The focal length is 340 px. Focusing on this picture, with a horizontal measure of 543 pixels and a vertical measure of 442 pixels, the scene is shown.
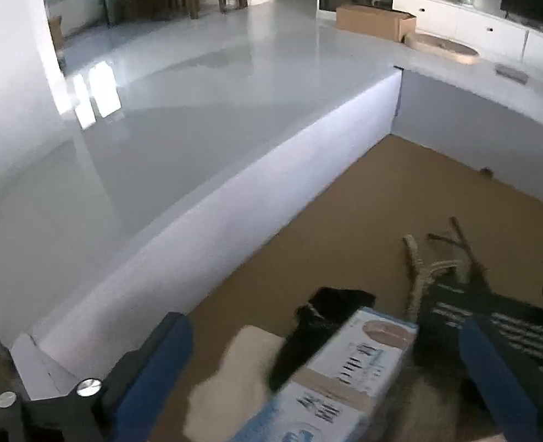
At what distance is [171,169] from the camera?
1.500 meters

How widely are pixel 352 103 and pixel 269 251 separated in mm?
174

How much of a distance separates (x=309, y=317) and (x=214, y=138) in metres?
1.502

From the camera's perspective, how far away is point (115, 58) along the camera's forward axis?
9.222 feet

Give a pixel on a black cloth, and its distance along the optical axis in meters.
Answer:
(315, 325), 0.248 meters

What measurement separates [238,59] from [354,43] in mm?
964

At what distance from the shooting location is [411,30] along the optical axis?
2.411m

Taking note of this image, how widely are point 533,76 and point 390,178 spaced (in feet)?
8.965

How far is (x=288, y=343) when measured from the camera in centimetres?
24.5

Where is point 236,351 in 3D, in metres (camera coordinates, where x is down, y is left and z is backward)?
(0.101, 0.030, -0.250)

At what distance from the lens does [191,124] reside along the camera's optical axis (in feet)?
5.798

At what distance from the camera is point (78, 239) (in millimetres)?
1251

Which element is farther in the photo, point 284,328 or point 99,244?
point 99,244

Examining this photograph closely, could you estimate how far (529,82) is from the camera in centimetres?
187.3

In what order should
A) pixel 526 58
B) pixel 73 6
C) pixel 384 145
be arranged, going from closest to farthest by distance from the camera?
pixel 384 145 < pixel 526 58 < pixel 73 6

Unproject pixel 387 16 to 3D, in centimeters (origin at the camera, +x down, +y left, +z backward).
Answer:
(-170.4, -90.0, -230.9)

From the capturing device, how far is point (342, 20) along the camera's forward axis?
2596 millimetres

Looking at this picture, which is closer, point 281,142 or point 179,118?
point 281,142
